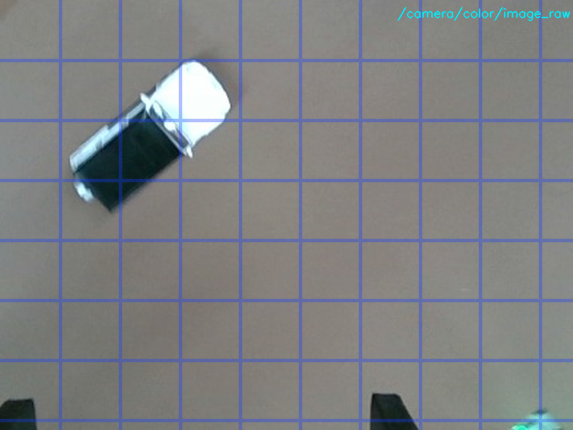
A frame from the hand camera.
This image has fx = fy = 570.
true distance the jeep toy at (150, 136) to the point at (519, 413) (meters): 0.485
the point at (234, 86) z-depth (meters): 0.447
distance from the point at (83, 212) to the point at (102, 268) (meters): 0.053
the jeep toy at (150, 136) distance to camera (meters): 0.408
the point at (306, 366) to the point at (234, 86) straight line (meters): 0.273
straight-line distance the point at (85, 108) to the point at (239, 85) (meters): 0.123
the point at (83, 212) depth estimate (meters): 0.454
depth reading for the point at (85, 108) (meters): 0.428
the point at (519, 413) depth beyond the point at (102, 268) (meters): 0.149
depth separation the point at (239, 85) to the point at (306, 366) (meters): 0.099
